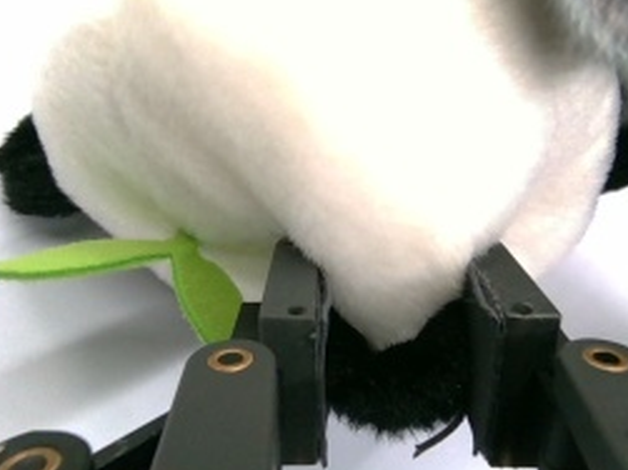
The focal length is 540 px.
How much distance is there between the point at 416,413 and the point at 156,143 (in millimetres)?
64

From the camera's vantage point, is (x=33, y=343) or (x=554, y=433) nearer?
(x=554, y=433)

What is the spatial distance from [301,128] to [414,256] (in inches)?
1.07

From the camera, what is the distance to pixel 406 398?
0.298ft

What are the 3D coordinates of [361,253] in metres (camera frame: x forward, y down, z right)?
(0.084, 0.003, 0.007)

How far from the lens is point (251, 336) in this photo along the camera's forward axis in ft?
0.268

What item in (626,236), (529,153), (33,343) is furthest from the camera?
(626,236)

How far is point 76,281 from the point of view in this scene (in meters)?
0.149

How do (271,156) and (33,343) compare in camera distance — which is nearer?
(271,156)

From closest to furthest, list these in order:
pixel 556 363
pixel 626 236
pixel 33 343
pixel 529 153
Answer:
pixel 556 363, pixel 529 153, pixel 33 343, pixel 626 236

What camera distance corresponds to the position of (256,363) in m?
0.068

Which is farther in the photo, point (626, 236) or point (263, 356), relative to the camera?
point (626, 236)

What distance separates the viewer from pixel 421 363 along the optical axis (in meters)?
0.092

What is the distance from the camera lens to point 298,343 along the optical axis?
73 millimetres

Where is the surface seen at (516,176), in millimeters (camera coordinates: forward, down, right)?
(92, -10, 35)

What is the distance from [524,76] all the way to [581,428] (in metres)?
0.077

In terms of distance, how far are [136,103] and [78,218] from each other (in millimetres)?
72

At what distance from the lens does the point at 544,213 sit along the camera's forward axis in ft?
0.319

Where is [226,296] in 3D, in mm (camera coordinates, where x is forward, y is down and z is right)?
(120, 13, -19)

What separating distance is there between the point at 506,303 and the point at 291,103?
1.93 inches

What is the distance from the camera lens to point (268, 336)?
7.3 cm

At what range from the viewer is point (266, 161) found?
0.275ft
